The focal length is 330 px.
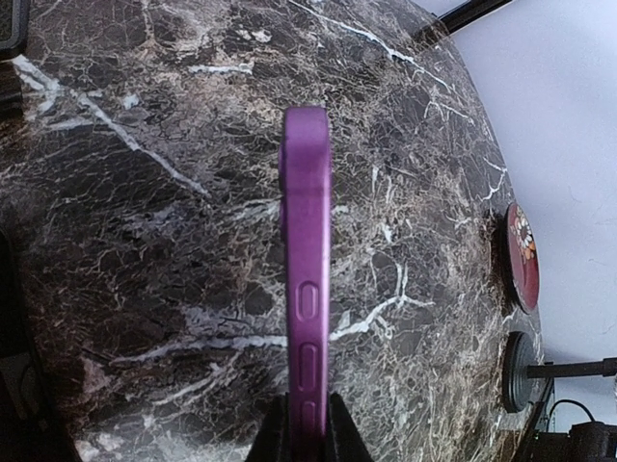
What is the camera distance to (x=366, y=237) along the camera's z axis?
217 mm

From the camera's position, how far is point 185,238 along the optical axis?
14.3 cm

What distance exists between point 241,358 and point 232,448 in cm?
4.6

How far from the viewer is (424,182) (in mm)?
280

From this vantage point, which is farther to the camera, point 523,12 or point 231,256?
point 523,12

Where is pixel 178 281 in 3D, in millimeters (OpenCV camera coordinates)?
(-53, 21, 137)

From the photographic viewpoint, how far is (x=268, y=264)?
16.8 cm

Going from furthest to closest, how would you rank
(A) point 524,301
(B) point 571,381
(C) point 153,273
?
1. (B) point 571,381
2. (A) point 524,301
3. (C) point 153,273

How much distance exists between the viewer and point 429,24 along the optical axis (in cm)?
42.5

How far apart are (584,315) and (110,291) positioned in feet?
2.33

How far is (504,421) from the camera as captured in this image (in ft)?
1.05

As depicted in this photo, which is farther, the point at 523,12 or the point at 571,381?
the point at 571,381

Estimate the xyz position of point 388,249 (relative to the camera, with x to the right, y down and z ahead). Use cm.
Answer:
(6.3, 1.2, 22.9)

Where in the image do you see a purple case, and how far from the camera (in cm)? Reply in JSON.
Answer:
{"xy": [307, 290], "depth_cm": 6.0}

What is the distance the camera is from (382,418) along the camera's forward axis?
19.3 centimetres

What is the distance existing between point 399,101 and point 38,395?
0.34 metres

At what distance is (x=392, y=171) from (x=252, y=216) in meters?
0.14

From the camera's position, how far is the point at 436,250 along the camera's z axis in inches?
10.58
